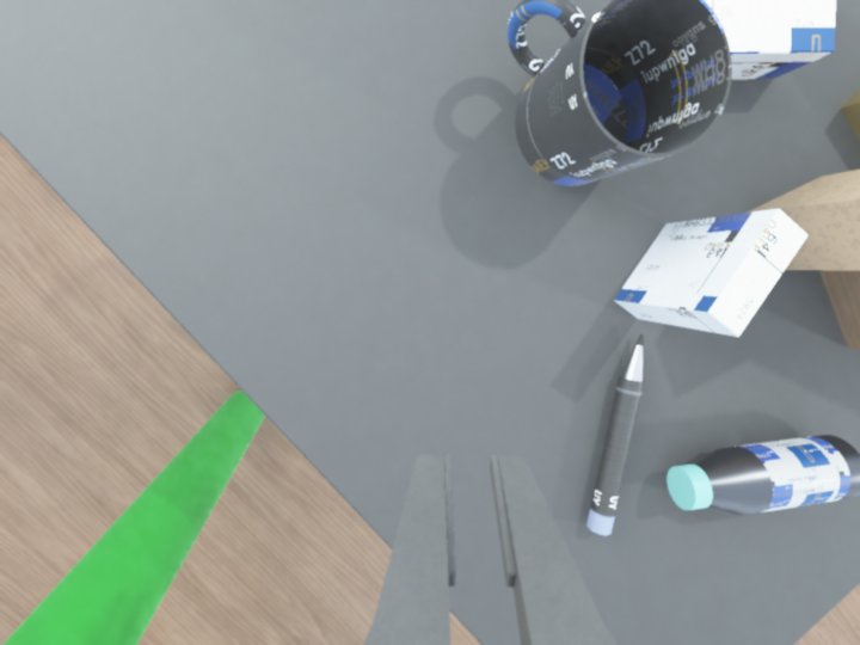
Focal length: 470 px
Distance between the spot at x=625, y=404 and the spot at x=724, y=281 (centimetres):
12
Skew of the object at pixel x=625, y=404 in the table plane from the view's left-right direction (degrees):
80
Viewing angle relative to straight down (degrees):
12
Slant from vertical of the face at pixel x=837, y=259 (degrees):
0
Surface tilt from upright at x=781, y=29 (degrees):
90
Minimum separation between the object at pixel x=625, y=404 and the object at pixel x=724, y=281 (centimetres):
1
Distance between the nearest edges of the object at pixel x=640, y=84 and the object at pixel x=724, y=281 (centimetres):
6
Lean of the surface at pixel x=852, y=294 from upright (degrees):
0
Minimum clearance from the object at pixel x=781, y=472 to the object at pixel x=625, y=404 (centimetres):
4
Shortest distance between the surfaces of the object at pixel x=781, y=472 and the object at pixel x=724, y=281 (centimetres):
11
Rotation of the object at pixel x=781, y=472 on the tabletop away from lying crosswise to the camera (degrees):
3
